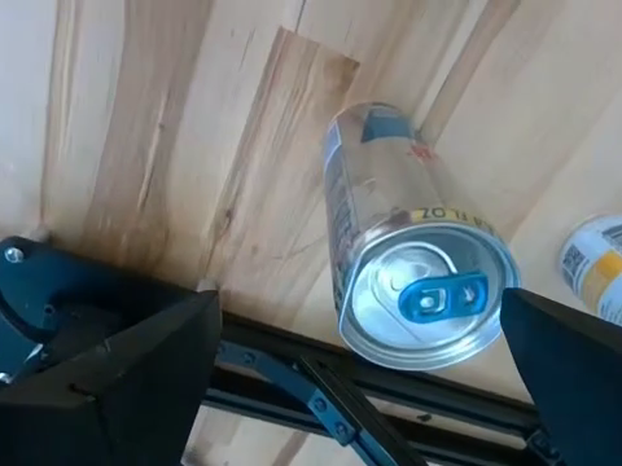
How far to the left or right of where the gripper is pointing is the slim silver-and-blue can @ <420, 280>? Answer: Maybe 15 millimetres right.
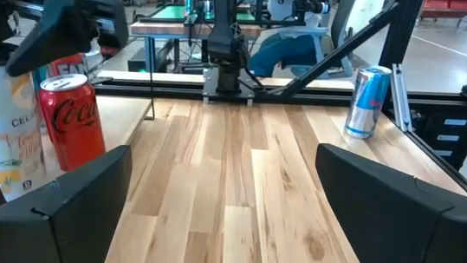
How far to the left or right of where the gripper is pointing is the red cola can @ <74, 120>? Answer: Maybe 164 millimetres left.
